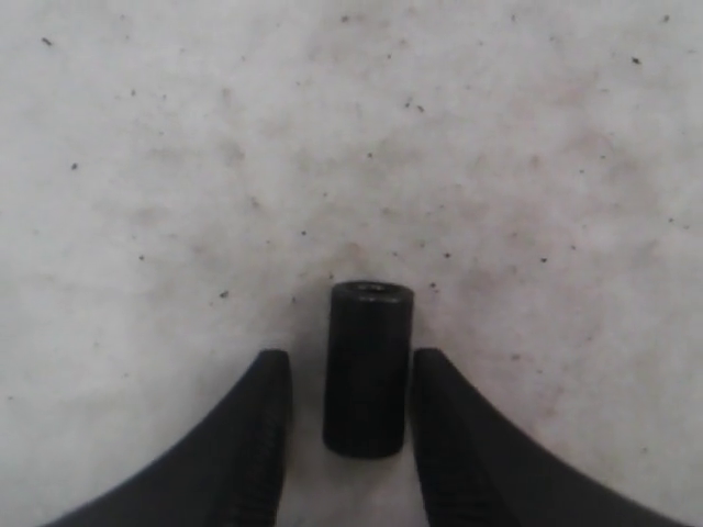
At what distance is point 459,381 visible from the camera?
0.10 metres

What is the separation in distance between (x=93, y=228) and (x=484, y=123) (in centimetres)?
8.8

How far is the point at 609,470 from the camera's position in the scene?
131 mm

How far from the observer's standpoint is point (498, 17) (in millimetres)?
118

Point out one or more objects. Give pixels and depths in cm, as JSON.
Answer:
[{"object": "black sleeve", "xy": [369, 367], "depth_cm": 10.9}]

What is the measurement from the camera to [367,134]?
0.387 feet

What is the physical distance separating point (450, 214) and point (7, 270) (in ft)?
0.32

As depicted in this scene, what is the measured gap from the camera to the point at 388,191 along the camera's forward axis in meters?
0.12

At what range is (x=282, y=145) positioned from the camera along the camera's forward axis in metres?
0.12

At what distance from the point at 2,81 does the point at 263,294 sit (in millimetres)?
68

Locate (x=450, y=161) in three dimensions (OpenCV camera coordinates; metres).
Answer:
(0.022, -0.017, 0.121)

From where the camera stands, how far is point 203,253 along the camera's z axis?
0.384ft

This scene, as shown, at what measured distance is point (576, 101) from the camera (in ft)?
0.40

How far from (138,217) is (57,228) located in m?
0.02

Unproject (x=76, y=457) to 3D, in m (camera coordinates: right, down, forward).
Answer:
(-0.061, 0.048, 0.119)
